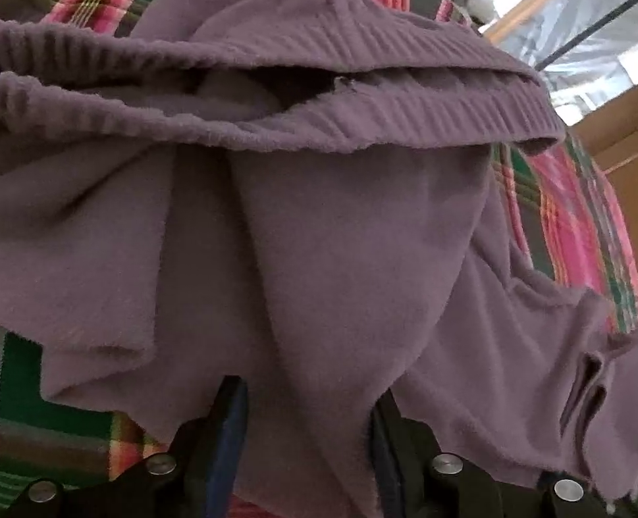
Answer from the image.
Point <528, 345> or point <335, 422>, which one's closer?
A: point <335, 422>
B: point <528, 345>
A
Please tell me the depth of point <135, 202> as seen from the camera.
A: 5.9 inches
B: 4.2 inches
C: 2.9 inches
B
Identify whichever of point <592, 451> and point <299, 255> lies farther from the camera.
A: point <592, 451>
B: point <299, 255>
A
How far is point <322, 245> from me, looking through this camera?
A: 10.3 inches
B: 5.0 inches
B
